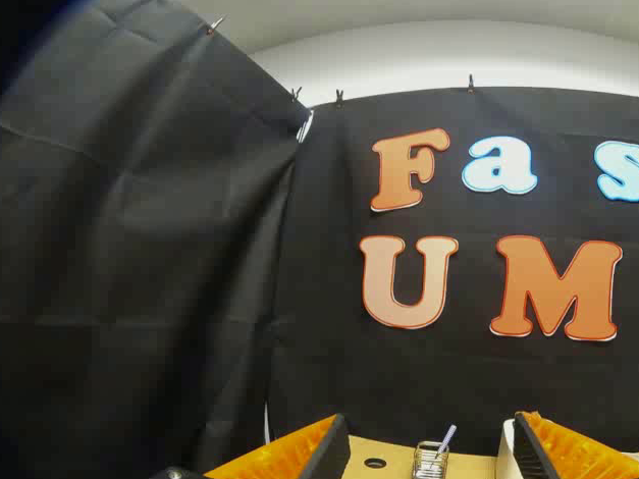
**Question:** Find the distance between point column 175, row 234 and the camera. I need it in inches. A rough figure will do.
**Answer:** Approximately 33 in

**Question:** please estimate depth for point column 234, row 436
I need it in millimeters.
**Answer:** Approximately 815 mm

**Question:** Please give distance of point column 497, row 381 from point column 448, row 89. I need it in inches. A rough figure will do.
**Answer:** Approximately 48 in

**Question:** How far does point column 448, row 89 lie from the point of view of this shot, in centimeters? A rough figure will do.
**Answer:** Approximately 115 cm

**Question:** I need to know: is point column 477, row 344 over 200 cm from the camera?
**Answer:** No

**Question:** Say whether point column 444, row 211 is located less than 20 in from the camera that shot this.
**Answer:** No

